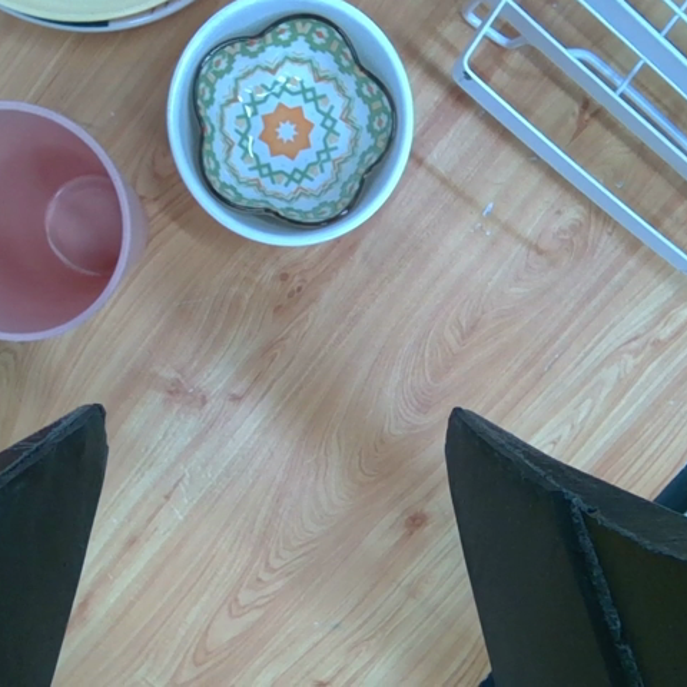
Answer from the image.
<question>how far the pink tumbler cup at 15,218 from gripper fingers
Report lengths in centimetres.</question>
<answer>22.9 cm</answer>
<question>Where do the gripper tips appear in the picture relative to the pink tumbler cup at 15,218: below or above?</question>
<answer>below</answer>
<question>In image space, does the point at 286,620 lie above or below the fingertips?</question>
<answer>below</answer>
